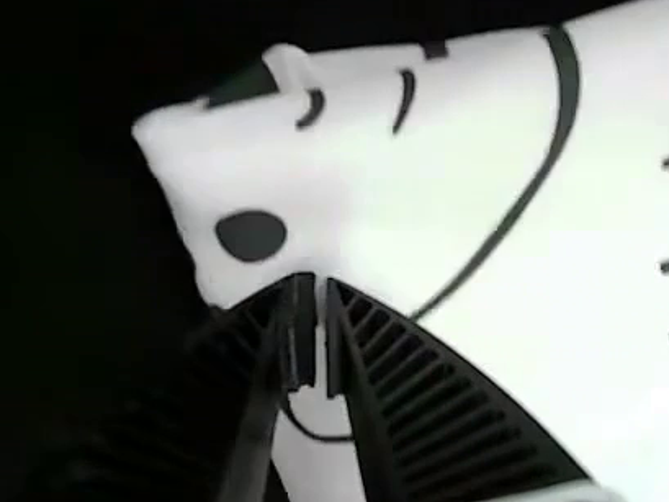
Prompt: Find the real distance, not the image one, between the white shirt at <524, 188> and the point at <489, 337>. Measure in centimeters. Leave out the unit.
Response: 3.0

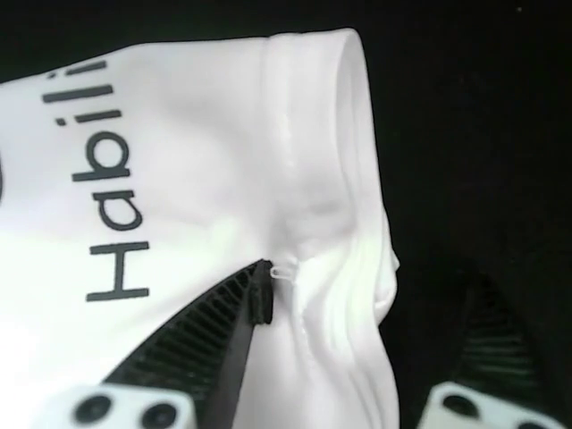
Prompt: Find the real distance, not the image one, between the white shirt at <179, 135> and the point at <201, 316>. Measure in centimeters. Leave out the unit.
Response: 6.6

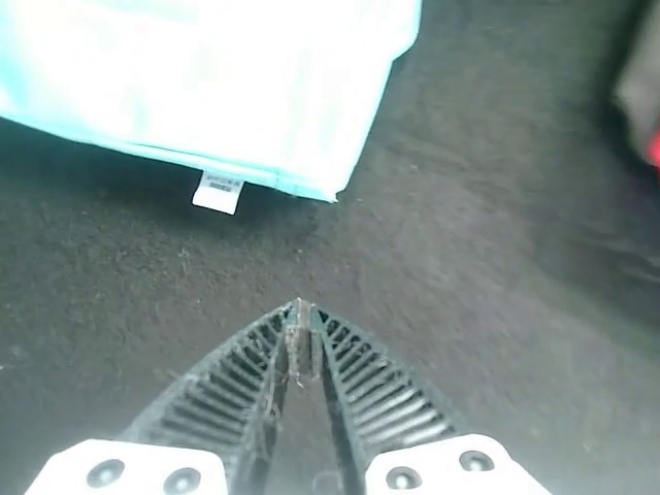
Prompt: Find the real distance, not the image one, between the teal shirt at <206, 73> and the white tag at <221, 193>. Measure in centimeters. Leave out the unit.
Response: 4.2

